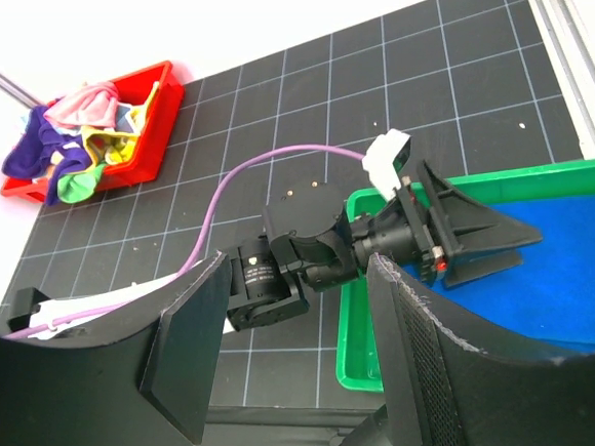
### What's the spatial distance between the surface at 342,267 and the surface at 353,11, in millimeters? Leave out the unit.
625

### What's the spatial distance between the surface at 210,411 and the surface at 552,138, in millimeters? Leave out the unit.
583

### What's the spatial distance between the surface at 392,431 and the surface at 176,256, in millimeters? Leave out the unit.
643

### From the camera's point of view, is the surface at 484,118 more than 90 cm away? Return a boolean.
false

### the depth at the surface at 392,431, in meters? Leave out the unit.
0.111

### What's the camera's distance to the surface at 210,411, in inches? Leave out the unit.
21.6

